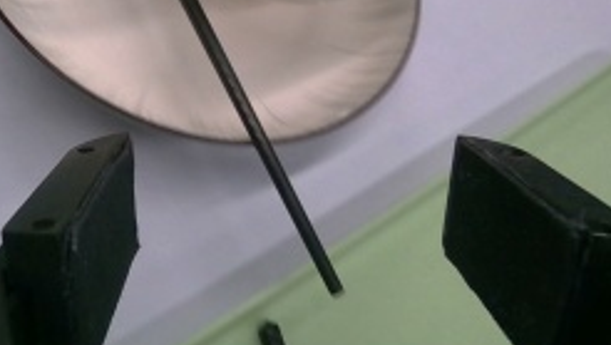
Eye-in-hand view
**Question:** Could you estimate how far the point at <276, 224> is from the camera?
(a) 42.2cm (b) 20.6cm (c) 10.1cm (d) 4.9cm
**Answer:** b

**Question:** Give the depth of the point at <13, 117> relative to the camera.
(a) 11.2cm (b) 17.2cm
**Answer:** b

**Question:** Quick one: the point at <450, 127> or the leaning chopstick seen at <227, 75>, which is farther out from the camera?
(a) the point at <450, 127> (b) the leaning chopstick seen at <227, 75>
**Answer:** a

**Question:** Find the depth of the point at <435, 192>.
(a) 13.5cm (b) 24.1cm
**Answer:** b

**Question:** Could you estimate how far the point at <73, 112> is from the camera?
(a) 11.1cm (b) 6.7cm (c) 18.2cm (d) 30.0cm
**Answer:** c

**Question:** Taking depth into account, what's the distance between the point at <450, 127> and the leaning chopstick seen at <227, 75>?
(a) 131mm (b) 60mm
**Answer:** a

